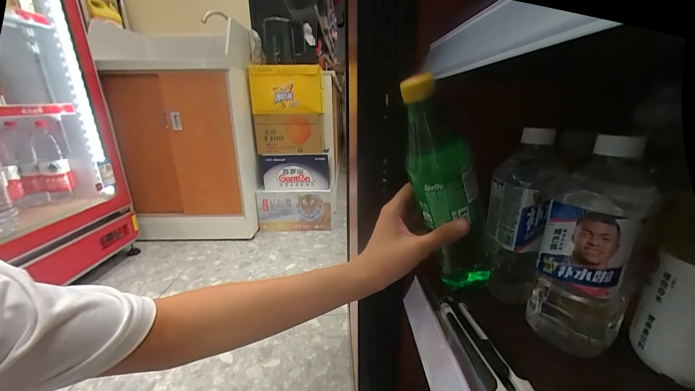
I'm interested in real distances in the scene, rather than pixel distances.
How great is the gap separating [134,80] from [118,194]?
0.553 meters

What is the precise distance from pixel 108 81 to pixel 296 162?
978mm

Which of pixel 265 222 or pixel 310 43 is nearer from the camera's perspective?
pixel 265 222

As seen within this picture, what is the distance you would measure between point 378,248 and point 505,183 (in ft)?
0.499

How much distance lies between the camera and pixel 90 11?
143.8 centimetres

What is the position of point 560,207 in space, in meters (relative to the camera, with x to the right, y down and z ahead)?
(0.183, 0.010, 0.250)

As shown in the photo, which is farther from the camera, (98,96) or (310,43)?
(310,43)

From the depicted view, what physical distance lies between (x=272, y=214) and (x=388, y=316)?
1.344 metres

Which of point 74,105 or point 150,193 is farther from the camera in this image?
point 150,193

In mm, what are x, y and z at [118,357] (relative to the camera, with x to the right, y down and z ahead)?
(-195, 138, 249)

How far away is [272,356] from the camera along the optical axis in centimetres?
82.9

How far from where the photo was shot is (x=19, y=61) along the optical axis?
3.964 ft

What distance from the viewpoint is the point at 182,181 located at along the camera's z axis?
5.064ft

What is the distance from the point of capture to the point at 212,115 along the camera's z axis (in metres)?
1.400

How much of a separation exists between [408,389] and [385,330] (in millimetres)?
97

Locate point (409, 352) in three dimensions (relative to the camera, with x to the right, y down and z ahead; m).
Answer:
(0.098, 0.246, 0.457)

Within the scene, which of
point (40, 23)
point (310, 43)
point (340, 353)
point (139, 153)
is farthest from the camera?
point (310, 43)

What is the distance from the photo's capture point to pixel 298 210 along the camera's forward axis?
167.0 centimetres

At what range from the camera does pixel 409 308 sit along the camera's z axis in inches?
14.72

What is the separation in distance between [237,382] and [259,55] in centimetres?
161.3

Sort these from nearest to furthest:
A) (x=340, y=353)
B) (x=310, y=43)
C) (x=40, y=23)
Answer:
(x=340, y=353)
(x=40, y=23)
(x=310, y=43)

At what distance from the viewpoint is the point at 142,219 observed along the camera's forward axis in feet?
5.112

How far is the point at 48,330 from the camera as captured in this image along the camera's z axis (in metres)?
0.208
